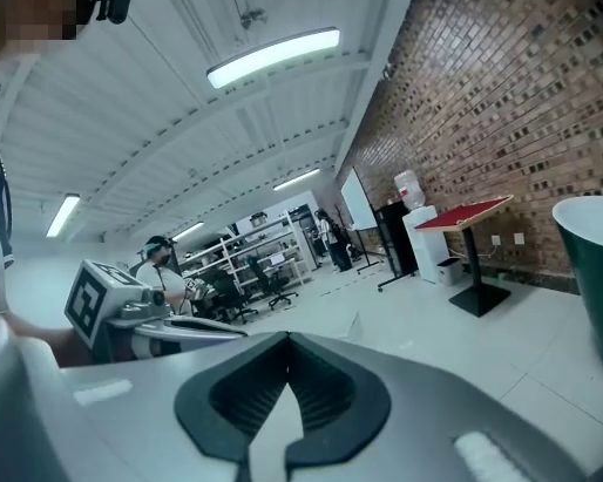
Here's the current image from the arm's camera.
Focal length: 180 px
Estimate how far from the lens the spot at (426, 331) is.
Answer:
3.8 feet.
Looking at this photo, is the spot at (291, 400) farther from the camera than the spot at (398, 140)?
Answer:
No.
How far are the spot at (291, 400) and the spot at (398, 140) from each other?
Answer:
9.5 feet.
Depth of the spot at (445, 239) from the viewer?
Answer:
5.7 feet.
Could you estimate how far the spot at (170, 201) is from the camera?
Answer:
10.1 feet.
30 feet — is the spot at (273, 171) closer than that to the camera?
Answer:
Yes.
